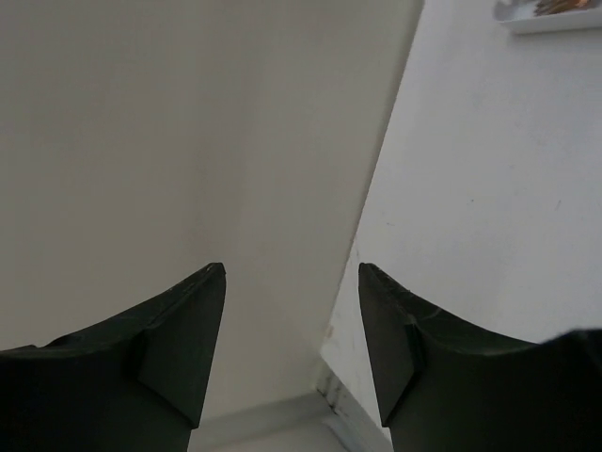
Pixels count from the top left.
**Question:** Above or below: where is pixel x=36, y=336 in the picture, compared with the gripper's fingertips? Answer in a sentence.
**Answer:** In the picture, pixel x=36, y=336 is below the gripper's fingertips.

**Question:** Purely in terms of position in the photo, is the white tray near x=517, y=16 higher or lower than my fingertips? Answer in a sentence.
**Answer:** The white tray near x=517, y=16 is higher in the photo.

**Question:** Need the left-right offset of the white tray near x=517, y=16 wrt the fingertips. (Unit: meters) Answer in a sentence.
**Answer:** Lining my fingers up with the white tray near x=517, y=16 takes a sideways move of 0.242 m to the right.

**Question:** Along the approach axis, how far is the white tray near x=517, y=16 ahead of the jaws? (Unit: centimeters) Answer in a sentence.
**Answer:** Looking down the gripper's axis, the fingertips are behind the white tray near x=517, y=16 by 35.3 cm.

